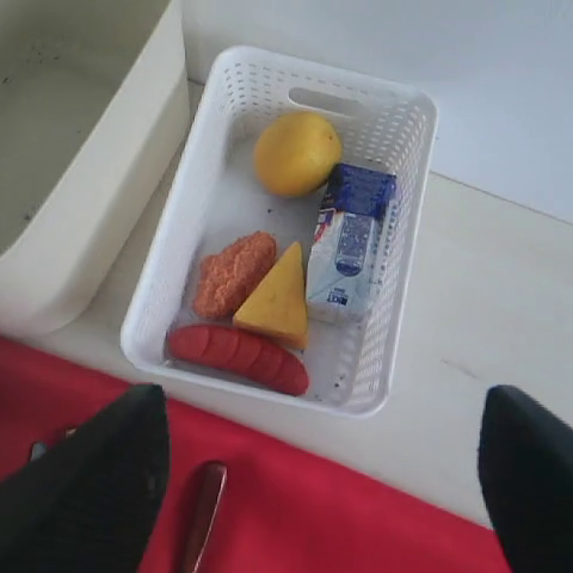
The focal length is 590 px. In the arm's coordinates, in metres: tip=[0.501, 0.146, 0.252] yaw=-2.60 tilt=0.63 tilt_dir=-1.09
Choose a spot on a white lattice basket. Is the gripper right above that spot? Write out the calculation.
White lattice basket: at (384, 119)
Going straight down, the gripper lands at: (294, 427)
Gap right in the picture ≈ 0.055 m
Gap up in the picture ≈ 0.205 m
Picture right, in the arm's axes = (cos(yaw), sin(yaw)) = (cos(-2.60), sin(-2.60)) = (-0.857, -0.516)
Picture up, in the arm's axes = (-sin(yaw), cos(yaw)) = (0.516, -0.857)
Move = gap right × picture right + gap up × picture up = 0.055 × (-0.857, -0.516) + 0.205 × (0.516, -0.857) = (0.059, -0.204) m
Target = tip + move = (0.501, 0.146) + (0.059, -0.204) = (0.560, -0.058) m
Length of the move = √(0.059² + (-0.204)²) = 0.212 m
Lined up (within 0.02 m)? 0.212 ≥ 0.02, so no
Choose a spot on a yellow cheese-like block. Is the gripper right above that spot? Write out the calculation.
Yellow cheese-like block: at (272, 310)
Going straight down, the gripper lands at: (294, 427)
Gap right in the picture ≈ -0.018 m
Gap up in the picture ≈ 0.071 m
Picture right, in the arm's axes = (cos(yaw), sin(yaw)) = (cos(-2.60), sin(-2.60)) = (-0.857, -0.516)
Picture up, in the arm's axes = (-sin(yaw), cos(yaw)) = (0.516, -0.857)
Move = gap right × picture right + gap up × picture up = -0.018 × (-0.857, -0.516) + 0.071 × (0.516, -0.857) = (0.052, -0.052) m
Target = tip + move = (0.501, 0.146) + (0.052, -0.052) = (0.553, 0.094) m
Length of the move = √(0.052² + (-0.052)²) = 0.074 m
Lined up (within 0.02 m)? 0.074 ≥ 0.02, so no
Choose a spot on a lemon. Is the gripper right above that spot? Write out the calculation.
Lemon: at (296, 152)
Going straight down, the gripper lands at: (294, 427)
Gap right in the picture ≈ -0.005 m
Gap up in the picture ≈ 0.177 m
Picture right, in the arm's axes = (cos(yaw), sin(yaw)) = (cos(-2.60), sin(-2.60)) = (-0.857, -0.516)
Picture up, in the arm's axes = (-sin(yaw), cos(yaw)) = (0.516, -0.857)
Move = gap right × picture right + gap up × picture up = -0.005 × (-0.857, -0.516) + 0.177 × (0.516, -0.857) = (0.096, -0.149) m
Target = tip + move = (0.501, 0.146) + (0.096, -0.149) = (0.597, -0.003) m
Length of the move = √(0.096² + (-0.149)²) = 0.177 m
Lined up (within 0.02 m)? 0.177 ≥ 0.02, so no
